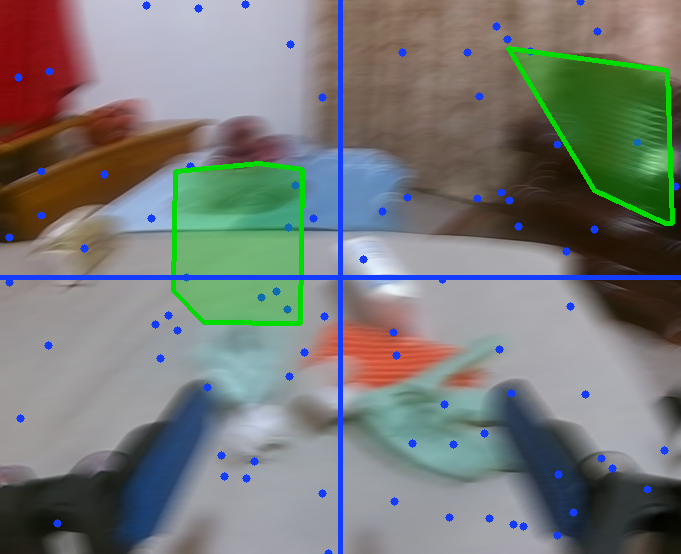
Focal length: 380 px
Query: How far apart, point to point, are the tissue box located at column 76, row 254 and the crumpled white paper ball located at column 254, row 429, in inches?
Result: About 14 inches, straight-line.
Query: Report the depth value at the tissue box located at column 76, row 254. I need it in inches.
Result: 16 inches from the camera.
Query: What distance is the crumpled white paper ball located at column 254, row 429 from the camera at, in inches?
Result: Roughly 9 inches.
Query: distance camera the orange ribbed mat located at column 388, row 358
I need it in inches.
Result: 12 inches.
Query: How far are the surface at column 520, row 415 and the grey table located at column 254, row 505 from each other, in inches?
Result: My estimate is 7 inches.
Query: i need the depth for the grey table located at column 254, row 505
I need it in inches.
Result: Close to 8 inches.
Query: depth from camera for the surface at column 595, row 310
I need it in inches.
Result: It's about 15 inches away.
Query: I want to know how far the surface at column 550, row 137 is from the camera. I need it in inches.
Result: Around 42 inches.
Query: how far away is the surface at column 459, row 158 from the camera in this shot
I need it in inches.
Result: I'd say 82 inches.
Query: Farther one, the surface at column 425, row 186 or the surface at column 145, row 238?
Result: The farther one is the surface at column 425, row 186.
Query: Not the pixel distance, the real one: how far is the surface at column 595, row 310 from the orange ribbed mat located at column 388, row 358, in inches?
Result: Somewhere around 11 inches.
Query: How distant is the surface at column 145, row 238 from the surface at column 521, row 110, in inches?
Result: 77 inches
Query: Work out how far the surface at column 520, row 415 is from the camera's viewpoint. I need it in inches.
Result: Roughly 4 inches.
